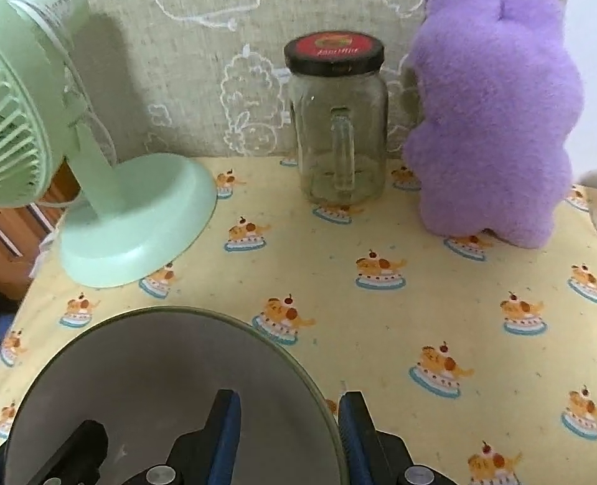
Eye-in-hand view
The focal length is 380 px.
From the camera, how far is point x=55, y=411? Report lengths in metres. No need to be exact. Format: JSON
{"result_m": 0.12}

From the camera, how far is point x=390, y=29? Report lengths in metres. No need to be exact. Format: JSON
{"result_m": 0.29}

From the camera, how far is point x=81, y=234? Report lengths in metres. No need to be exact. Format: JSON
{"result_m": 0.33}

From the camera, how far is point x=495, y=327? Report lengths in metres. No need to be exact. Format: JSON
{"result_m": 0.24}

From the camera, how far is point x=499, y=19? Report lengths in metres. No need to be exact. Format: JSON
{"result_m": 0.22}

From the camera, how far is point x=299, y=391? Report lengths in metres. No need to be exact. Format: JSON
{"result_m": 0.11}

